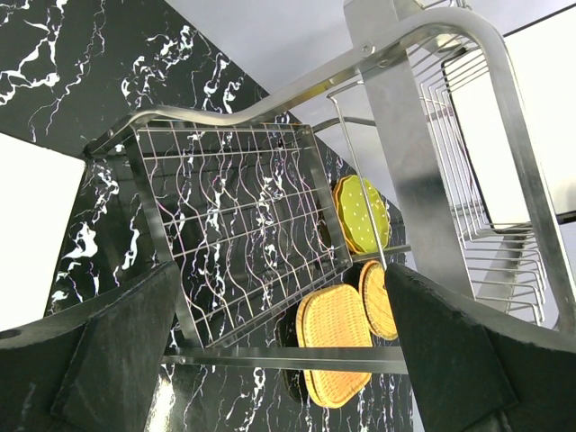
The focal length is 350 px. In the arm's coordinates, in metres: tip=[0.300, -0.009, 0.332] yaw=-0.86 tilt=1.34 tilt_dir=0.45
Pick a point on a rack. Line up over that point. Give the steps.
Rack: at (399, 56)
Going straight down, the gripper lands at: (44, 309)
Error right in the picture ≈ 0.047 m
Error up in the picture ≈ 0.123 m
Picture right, in the arm's axes = (cos(yaw), sin(yaw)) = (cos(-0.86), sin(-0.86)) = (0.652, -0.758)
Picture up, in the arm's axes = (-sin(yaw), cos(yaw)) = (0.758, 0.652)
Move = error right * picture right + error up * picture up = 0.047 * (0.652, -0.758) + 0.123 * (0.758, 0.652) = (0.124, 0.045) m
Target = tip + move = (0.300, -0.009) + (0.124, 0.045) = (0.424, 0.036) m
Distance to move = sqrt(0.124^2 + 0.045^2) = 0.132 m
Lined up before moving (within 0.02 m)? 0.132 >= 0.02, so no
